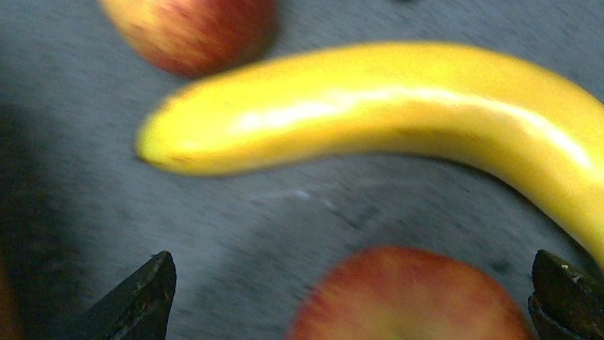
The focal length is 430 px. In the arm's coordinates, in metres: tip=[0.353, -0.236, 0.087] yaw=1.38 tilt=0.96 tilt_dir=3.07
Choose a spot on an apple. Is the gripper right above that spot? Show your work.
Apple: at (407, 334)
Going straight down, the gripper lands at: (347, 264)
Gap right in the image ≈ 0.013 m
Gap up in the image ≈ -0.016 m
Image right, in the arm's axes = (cos(yaw), sin(yaw)) = (cos(1.38), sin(1.38)) = (0.190, 0.982)
Image up, in the arm's axes = (-sin(yaw), cos(yaw)) = (-0.982, 0.190)
Move = gap right · image right + gap up · image up = 0.013 · (0.190, 0.982) + (-0.016) · (-0.982, 0.190) = (0.018, 0.010) m
New position = tip + move = (0.353, -0.236) + (0.018, 0.010) = (0.371, -0.226) m
Distance to move = √(0.018² + 0.010²) = 0.021 m
Lined up (within 0.02 m)? 0.021 ≥ 0.02, so no
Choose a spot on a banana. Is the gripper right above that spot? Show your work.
Banana: at (485, 109)
Going straight down, the gripper lands at: (347, 264)
Gap right in the image ≈ 0.046 m
Gap up in the image ≈ 0.056 m
Image right, in the arm's axes = (cos(yaw), sin(yaw)) = (cos(1.38), sin(1.38)) = (0.190, 0.982)
Image up, in the arm's axes = (-sin(yaw), cos(yaw)) = (-0.982, 0.190)
Move = gap right · image right + gap up · image up = 0.046 · (0.190, 0.982) + 0.056 · (-0.982, 0.190) = (-0.046, 0.056) m
New position = tip + move = (0.353, -0.236) + (-0.046, 0.056) = (0.307, -0.180) m
Distance to move = √((-0.046)² + 0.056²) = 0.072 m
Lined up (within 0.02 m)? 0.072 ≥ 0.02, so no
